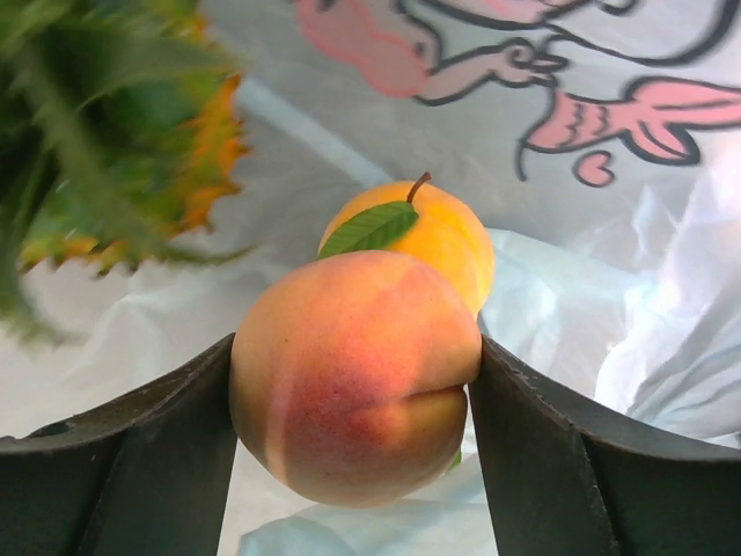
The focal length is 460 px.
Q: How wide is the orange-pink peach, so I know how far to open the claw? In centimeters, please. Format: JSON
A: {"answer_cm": 5.8}
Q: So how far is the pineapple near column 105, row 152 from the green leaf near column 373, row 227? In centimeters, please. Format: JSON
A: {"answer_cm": 8.5}
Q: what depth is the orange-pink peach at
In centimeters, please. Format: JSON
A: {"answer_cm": 9.7}
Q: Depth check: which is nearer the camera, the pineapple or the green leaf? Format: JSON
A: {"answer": "pineapple"}
